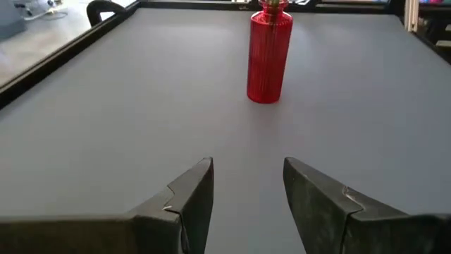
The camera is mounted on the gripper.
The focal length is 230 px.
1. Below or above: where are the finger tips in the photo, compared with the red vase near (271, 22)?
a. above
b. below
b
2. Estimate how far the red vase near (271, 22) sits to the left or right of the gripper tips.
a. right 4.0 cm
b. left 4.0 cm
a
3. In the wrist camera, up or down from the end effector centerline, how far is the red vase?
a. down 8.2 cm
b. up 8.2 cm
b
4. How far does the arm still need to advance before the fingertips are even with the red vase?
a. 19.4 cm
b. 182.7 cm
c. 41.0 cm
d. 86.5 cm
a
